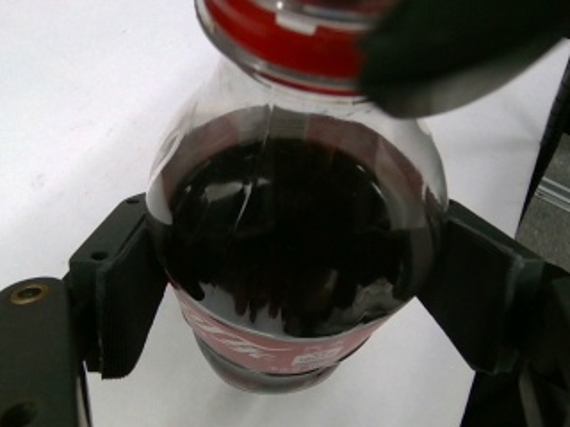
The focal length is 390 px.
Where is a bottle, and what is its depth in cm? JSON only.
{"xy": [296, 196], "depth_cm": 6.9}
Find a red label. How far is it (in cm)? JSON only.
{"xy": [262, 353], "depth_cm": 8.7}
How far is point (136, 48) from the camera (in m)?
0.320
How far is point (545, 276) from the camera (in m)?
0.073
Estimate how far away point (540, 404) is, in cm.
6.4
